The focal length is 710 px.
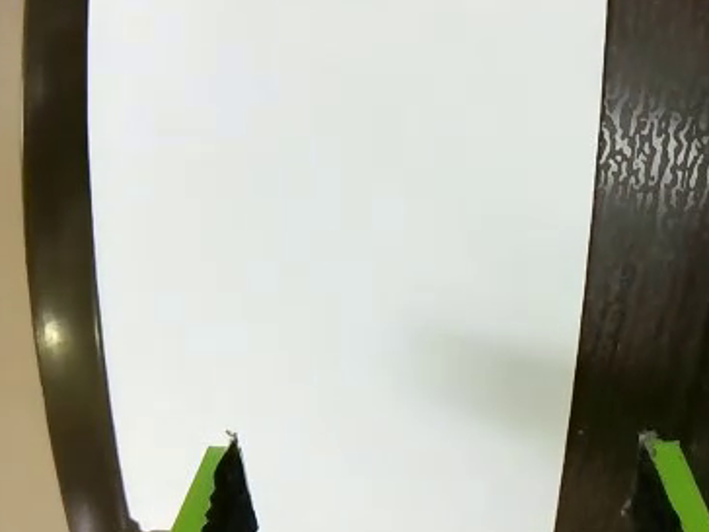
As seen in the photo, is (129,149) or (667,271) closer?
(667,271)

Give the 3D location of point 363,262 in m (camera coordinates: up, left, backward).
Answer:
(0.001, -0.003, -0.211)

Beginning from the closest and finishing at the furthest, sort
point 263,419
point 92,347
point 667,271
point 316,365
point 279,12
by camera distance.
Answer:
point 667,271 → point 279,12 → point 316,365 → point 263,419 → point 92,347

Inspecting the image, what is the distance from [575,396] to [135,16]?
0.207 m

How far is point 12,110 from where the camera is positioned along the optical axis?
33.7cm

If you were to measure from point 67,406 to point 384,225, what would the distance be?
8.07 inches

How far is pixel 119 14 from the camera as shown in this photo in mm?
256

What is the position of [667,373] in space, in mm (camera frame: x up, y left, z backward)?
(-27, -77, -162)

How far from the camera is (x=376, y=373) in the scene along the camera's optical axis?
218mm

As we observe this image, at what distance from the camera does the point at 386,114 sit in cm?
19.4

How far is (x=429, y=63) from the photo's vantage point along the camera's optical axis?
18.2 centimetres

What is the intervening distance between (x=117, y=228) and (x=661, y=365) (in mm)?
218

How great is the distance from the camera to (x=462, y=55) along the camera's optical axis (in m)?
0.176

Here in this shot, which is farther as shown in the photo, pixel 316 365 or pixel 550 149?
pixel 316 365

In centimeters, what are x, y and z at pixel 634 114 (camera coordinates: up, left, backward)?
(3.6, -6.5, -15.3)

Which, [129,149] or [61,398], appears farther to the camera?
[61,398]

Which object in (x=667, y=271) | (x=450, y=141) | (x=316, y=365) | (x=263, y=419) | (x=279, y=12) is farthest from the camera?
(x=263, y=419)

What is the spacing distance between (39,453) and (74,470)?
99 millimetres

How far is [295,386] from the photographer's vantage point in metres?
0.241

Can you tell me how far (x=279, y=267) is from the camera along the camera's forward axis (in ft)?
0.762

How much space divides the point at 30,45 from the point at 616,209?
23.8cm

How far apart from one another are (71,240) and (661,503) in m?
0.265

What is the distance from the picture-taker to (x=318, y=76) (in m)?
0.205
